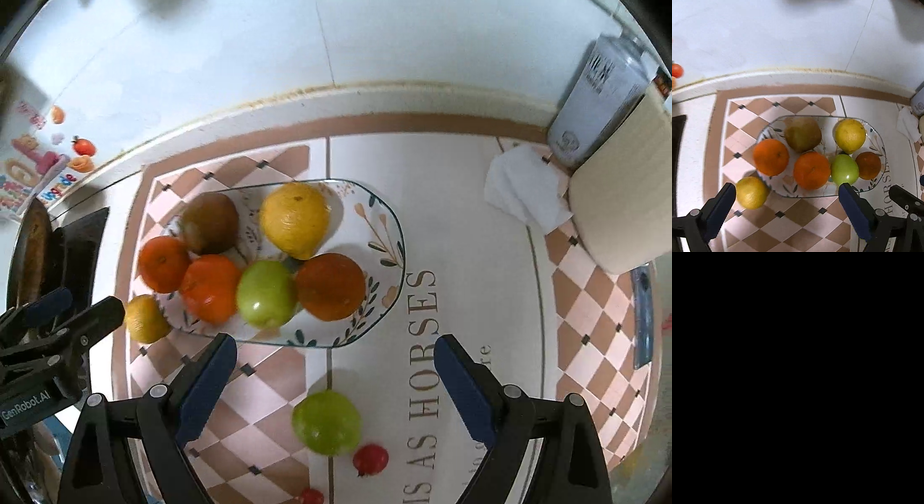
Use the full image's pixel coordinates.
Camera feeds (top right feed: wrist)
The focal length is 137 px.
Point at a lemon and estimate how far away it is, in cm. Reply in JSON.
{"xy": [850, 136], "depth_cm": 22.7}
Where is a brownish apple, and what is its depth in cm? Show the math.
Position in the image: (802, 134)
Opposite edges: (784, 136), (821, 133)
Apparent size = √((821 − 784)² + (136 − 133)²) = 37 px
Actual size ≈ 6.5 cm
Depth = focal length × actual size / apparent size = 137 × 6.5 / 37 = 24.1 cm
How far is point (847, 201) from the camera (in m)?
0.092
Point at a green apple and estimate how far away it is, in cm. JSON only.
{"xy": [845, 169], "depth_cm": 20.8}
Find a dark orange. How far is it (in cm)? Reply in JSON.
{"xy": [868, 165], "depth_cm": 21.1}
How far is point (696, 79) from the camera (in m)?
0.278
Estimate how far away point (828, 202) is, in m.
0.245
